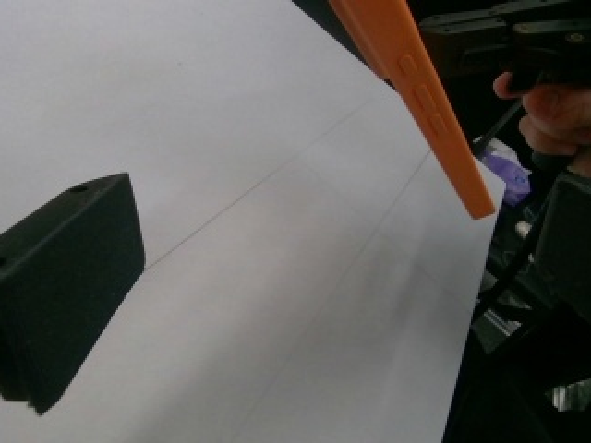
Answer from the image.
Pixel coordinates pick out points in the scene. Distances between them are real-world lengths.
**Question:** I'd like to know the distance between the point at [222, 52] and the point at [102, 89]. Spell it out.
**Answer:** one hundred thirty-four millimetres

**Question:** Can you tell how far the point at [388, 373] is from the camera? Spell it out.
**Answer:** two hundred fifty-seven millimetres

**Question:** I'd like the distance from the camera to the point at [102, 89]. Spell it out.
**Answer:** two hundred eighty-three millimetres

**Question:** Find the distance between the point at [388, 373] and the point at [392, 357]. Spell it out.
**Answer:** thirteen millimetres

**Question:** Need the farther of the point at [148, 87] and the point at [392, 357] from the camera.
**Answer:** the point at [148, 87]

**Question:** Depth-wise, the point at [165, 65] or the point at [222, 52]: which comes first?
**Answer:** the point at [165, 65]

